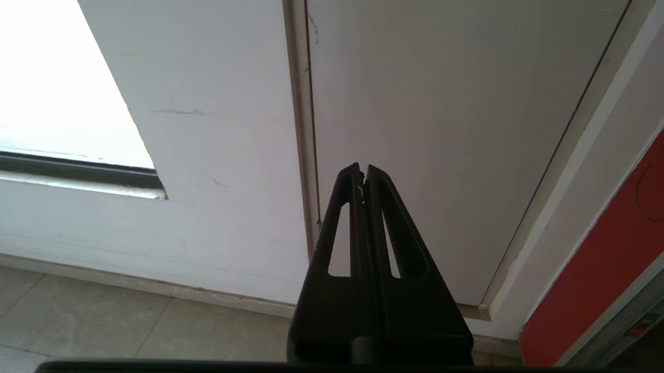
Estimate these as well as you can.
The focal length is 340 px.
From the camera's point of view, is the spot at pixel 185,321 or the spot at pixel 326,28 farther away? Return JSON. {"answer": "spot at pixel 185,321"}
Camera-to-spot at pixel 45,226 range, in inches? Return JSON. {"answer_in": 46.3}
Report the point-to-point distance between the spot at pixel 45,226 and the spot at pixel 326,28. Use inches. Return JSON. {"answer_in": 48.5}
